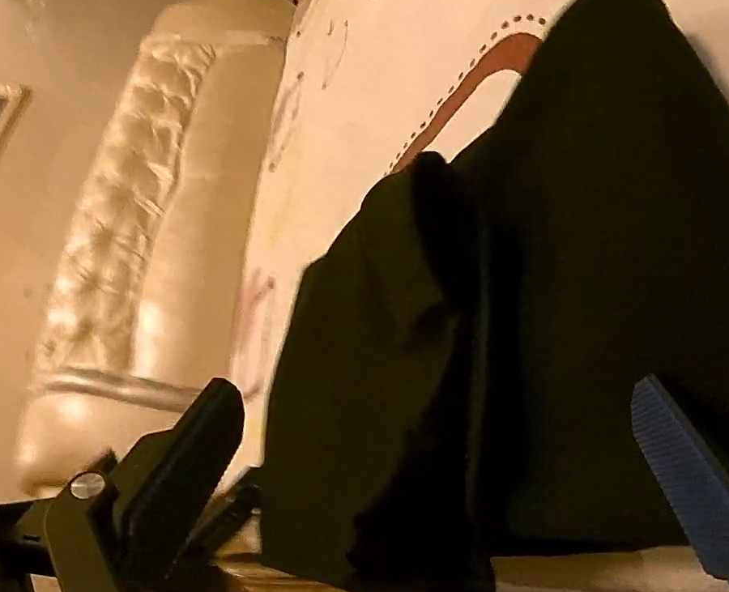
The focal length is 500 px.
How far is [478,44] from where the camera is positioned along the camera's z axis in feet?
0.89

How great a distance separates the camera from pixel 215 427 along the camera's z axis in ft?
0.33

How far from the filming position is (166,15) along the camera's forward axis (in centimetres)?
161.3

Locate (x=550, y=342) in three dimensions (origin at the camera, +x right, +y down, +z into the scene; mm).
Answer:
(53, 14, 136)

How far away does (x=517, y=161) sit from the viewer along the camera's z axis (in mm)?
153

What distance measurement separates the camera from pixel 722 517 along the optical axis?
63 mm

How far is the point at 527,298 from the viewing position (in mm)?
147

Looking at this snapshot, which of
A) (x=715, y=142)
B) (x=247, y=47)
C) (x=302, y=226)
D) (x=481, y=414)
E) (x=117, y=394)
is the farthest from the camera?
(x=247, y=47)

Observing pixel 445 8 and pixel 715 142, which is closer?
pixel 715 142

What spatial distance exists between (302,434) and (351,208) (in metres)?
0.27

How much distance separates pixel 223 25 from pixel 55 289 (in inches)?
42.25

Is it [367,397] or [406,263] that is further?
[367,397]

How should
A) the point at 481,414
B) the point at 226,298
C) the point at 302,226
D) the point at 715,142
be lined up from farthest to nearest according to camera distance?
the point at 226,298, the point at 302,226, the point at 481,414, the point at 715,142

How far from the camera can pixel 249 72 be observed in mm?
1516

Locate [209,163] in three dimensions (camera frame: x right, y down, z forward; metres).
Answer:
(-0.459, -0.372, 1.368)

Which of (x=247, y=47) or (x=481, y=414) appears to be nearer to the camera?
(x=481, y=414)

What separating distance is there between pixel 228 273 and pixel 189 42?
92.5 cm

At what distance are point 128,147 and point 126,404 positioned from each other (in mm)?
797

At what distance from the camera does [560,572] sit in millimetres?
158

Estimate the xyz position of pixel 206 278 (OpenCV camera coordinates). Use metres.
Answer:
(-0.407, -0.039, 1.237)

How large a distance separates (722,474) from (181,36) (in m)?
1.91

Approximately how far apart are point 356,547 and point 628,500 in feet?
0.27

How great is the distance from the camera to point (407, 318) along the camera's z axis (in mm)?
169
